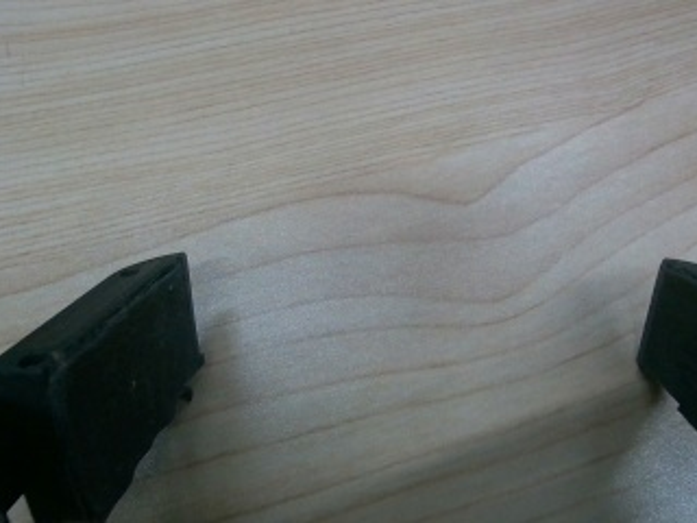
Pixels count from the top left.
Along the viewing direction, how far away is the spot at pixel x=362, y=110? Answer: 14 centimeters
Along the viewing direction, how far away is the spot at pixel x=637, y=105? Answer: 14 centimeters
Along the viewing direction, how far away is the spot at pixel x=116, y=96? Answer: 14 centimeters
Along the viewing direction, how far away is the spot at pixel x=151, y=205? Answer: 13 centimeters
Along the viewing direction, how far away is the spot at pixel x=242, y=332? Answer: 11 centimeters
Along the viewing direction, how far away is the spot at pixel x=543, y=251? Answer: 12 centimeters
